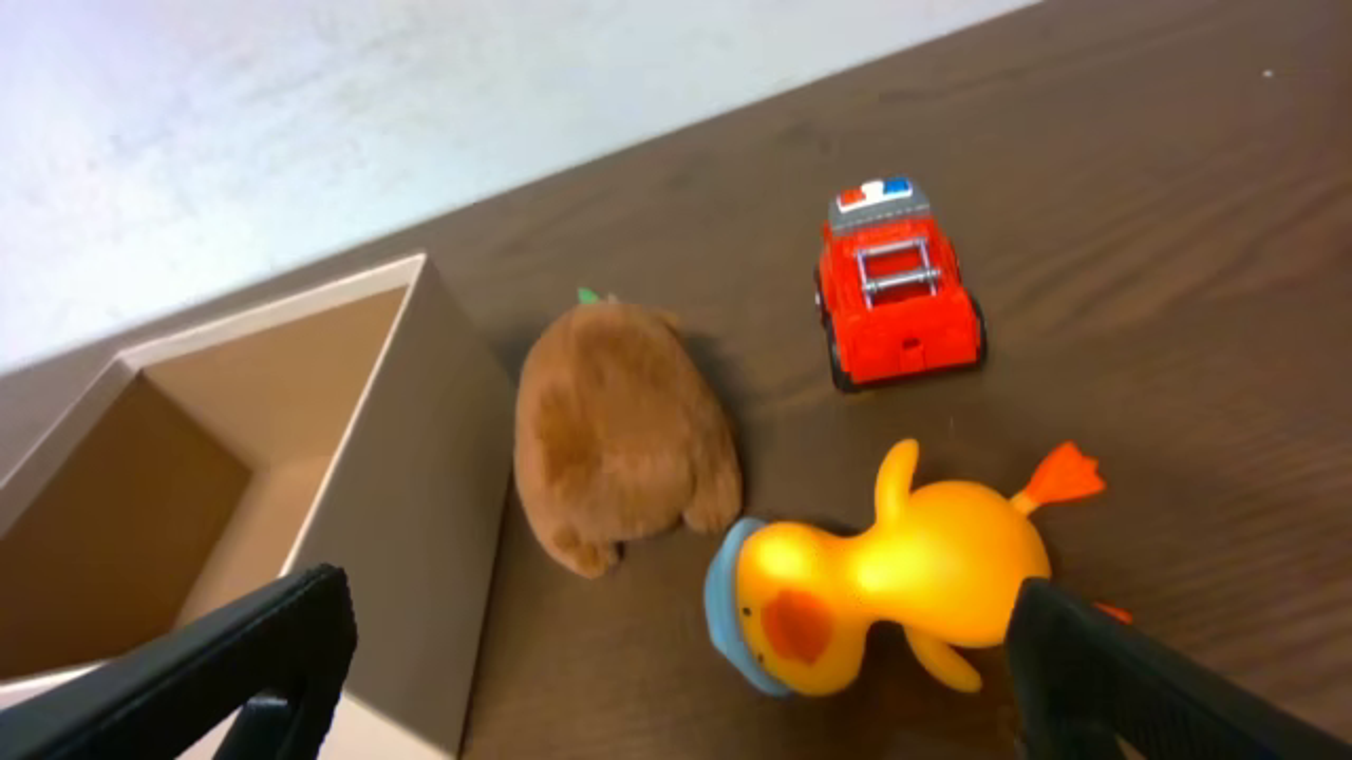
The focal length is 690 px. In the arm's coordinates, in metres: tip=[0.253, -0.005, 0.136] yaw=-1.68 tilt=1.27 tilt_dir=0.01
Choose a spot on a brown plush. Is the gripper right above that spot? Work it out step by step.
Brown plush: pixel (624, 433)
Spot straight below the gripper: below the picture
Offset right in the picture ≈ -0.050 m
Offset up in the picture ≈ 0.122 m
Picture right, in the arm's axes = (cos(yaw), sin(yaw)) = (cos(-1.68), sin(-1.68)) = (-0.109, -0.994)
Picture up, in the arm's axes = (-sin(yaw), cos(yaw)) = (0.994, -0.109)
Move = offset right * picture right + offset up * picture up = -0.050 * (-0.109, -0.994) + 0.122 * (0.994, -0.109) = (0.127, 0.036) m
Target = tip + move = (0.253, -0.005) + (0.127, 0.036) = (0.380, 0.031) m
Length of the move = sqrt(0.127^2 + 0.036^2) = 0.132 m
Lined up (within 0.02 m)? 0.132 >= 0.02, so no
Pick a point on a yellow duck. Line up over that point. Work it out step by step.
Yellow duck: pixel (898, 583)
Spot straight below the gripper: below the picture
Offset right in the picture ≈ 0.031 m
Offset up in the picture ≈ 0.060 m
Picture right, in the arm's axes = (cos(yaw), sin(yaw)) = (cos(-1.68), sin(-1.68)) = (-0.109, -0.994)
Picture up, in the arm's axes = (-sin(yaw), cos(yaw)) = (0.994, -0.109)
Move = offset right * picture right + offset up * picture up = 0.031 * (-0.109, -0.994) + 0.060 * (0.994, -0.109) = (0.056, -0.037) m
Target = tip + move = (0.253, -0.005) + (0.056, -0.037) = (0.309, -0.042) m
Length of the move = sqrt(0.056^2 + (-0.037)^2) = 0.067 m
Lined up already (within 0.02 m)? 0.067 >= 0.02, so no
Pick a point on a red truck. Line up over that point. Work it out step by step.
Red truck: pixel (898, 290)
Spot straight below the gripper: below the picture
Offset right in the picture ≈ 0.058 m
Offset up in the picture ≈ 0.173 m
Picture right, in the arm's axes = (cos(yaw), sin(yaw)) = (cos(-1.68), sin(-1.68)) = (-0.109, -0.994)
Picture up, in the arm's axes = (-sin(yaw), cos(yaw)) = (0.994, -0.109)
Move = offset right * picture right + offset up * picture up = 0.058 * (-0.109, -0.994) + 0.173 * (0.994, -0.109) = (0.166, -0.077) m
Target = tip + move = (0.253, -0.005) + (0.166, -0.077) = (0.419, -0.082) m
Length of the move = sqrt(0.166^2 + (-0.077)^2) = 0.183 m
Lined up already (within 0.02 m)? 0.183 >= 0.02, so no
